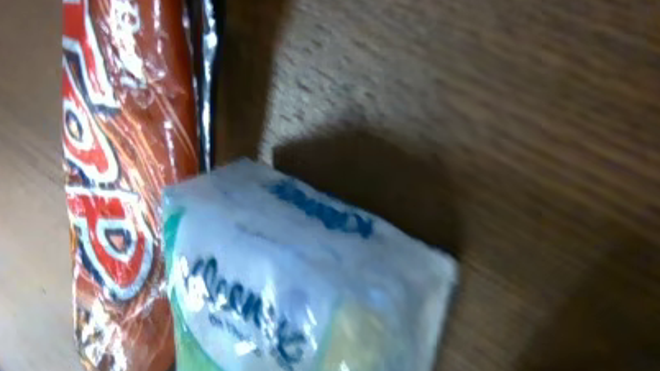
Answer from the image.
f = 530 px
Depth reading at the point at x=650, y=314?
Answer: About 7.6 cm
Guess how far the point at x=252, y=294 is from the lens.
Answer: About 8.8 cm
What's the distance from my viewpoint to the point at x=25, y=160?
Answer: About 22.0 cm
Nearer to camera: the point at x=504, y=86, or the point at x=92, y=148?
Answer: The point at x=504, y=86
Less than 39 cm between the lens and the point at x=43, y=247?
Answer: Yes
Distance, the point at x=650, y=314 to the point at x=504, y=86?
Answer: About 4.0 cm
Can you tell how far the point at x=178, y=43 is from the camera?
Answer: About 10.5 cm
